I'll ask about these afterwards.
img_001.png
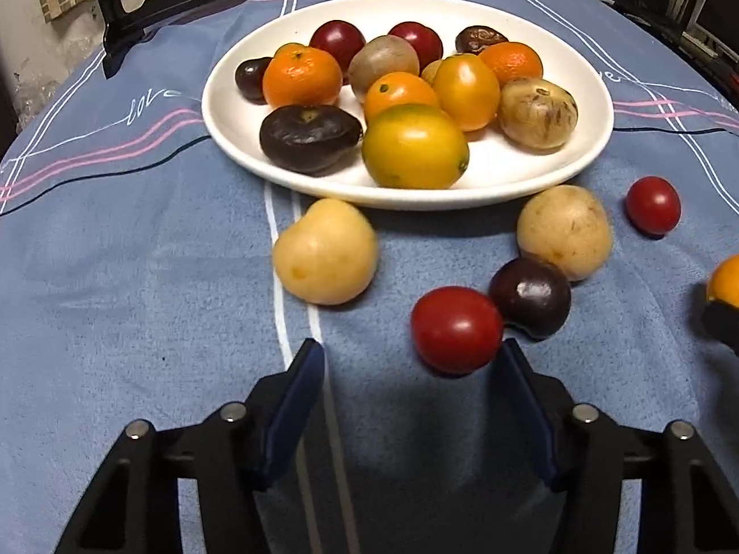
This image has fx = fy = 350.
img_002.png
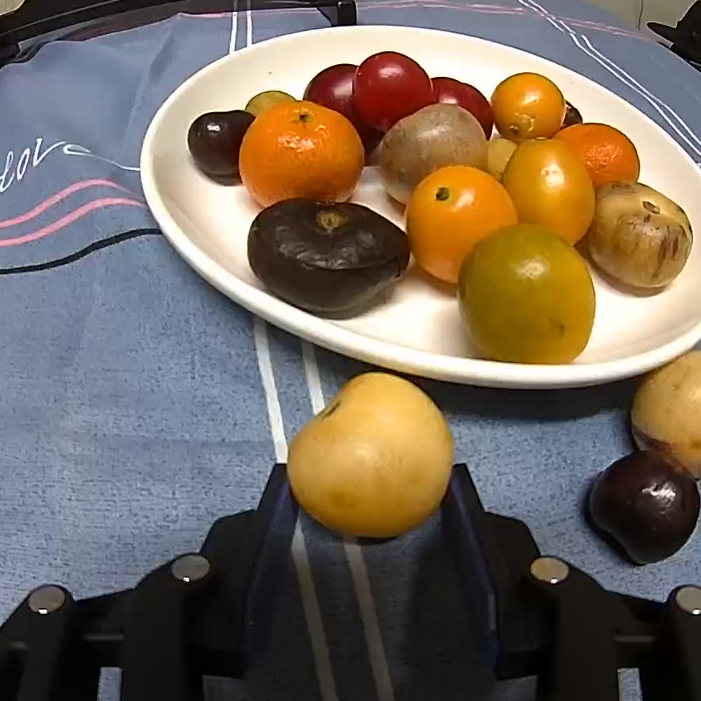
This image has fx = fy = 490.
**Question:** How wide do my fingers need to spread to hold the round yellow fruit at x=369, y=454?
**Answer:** 3.7 cm

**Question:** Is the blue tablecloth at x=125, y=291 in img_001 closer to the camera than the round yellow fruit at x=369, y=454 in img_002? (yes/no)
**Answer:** no

